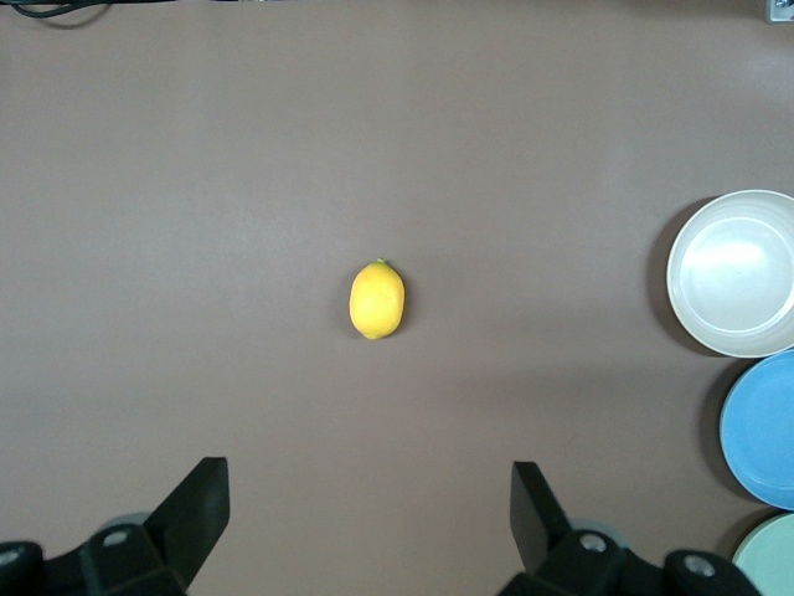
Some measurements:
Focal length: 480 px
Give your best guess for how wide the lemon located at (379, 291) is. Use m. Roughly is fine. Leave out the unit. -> 0.06
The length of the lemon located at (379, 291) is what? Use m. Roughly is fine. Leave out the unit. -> 0.09
